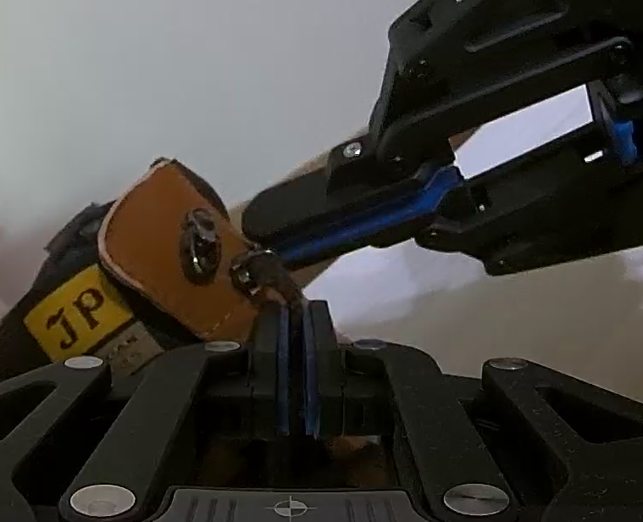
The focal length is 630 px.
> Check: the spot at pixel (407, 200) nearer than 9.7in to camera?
Yes.
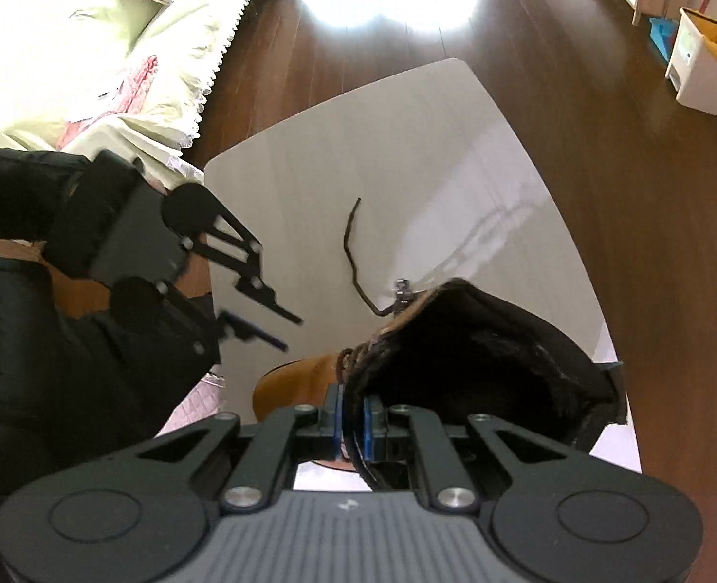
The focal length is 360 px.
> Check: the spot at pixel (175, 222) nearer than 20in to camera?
Yes.
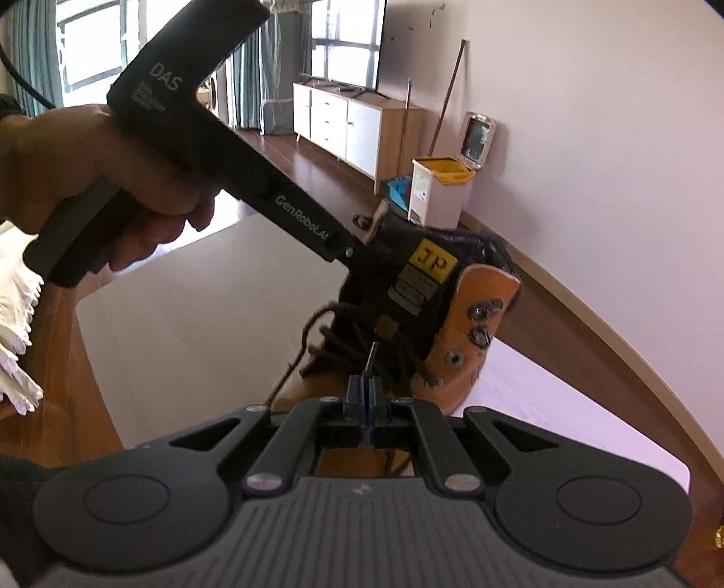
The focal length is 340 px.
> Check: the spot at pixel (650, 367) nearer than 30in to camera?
No.
